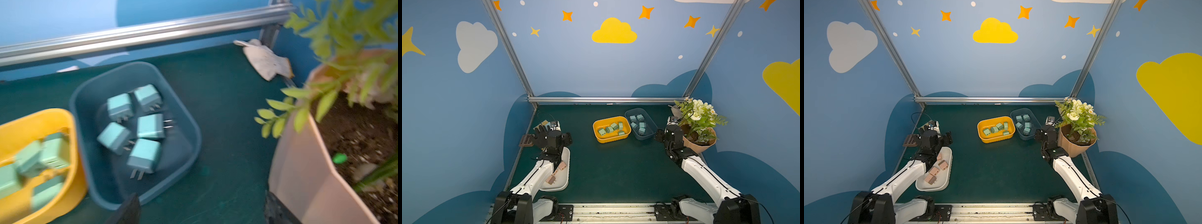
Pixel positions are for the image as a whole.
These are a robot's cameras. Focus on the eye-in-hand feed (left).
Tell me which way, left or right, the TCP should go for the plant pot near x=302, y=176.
right
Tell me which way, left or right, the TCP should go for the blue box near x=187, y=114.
left
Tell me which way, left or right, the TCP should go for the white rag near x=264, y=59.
right
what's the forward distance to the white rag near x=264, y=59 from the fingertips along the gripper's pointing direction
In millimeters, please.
386
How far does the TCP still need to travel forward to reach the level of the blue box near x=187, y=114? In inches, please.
7.4
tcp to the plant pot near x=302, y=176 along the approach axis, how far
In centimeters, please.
6.3
